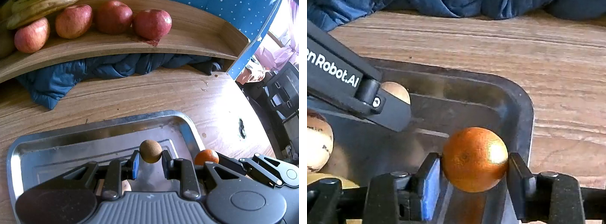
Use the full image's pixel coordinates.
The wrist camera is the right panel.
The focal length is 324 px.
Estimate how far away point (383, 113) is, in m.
0.186
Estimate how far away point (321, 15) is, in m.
0.323
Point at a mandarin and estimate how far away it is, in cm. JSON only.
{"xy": [475, 165], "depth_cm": 13.4}
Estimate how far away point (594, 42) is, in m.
0.310
